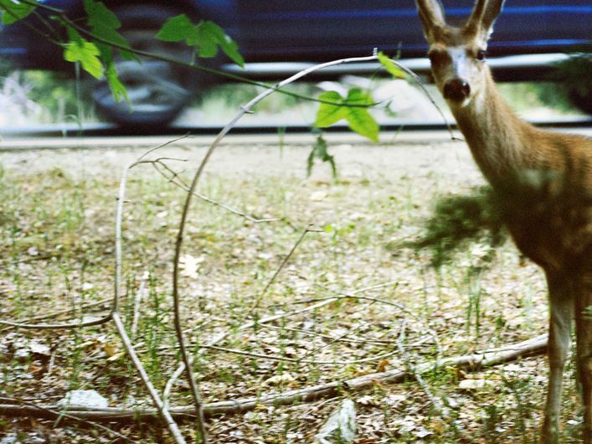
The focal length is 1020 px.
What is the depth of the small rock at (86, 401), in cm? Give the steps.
Opposite edges: (58, 402), (108, 403)
Physical size ~ 18.5 cm
Apparent size = sqrt((108 - 58)**2 + (403 - 402)**2) = 50 px
Distance = focal length * physical size / apparent size = 1020 * 18.5 / 50 = 377.4 cm
